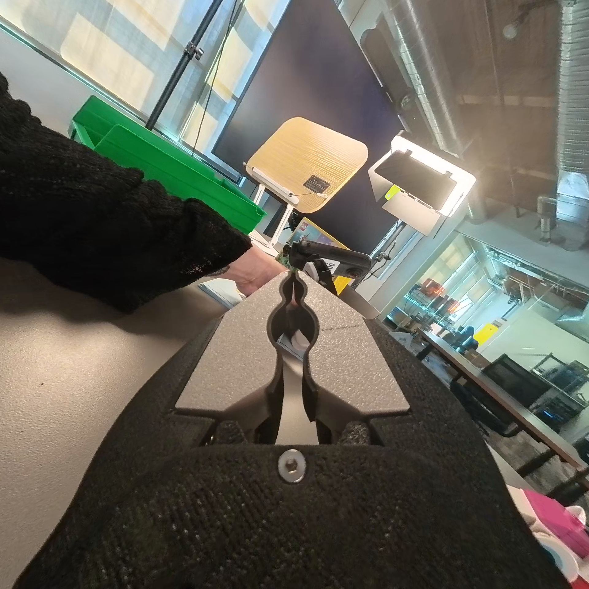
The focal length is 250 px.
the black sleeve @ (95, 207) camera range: 7.5 in
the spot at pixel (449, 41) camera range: 102.2 in
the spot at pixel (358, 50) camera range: 56.3 in
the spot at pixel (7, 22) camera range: 65.1 in
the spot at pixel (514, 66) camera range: 96.6 in
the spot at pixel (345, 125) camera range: 65.1 in
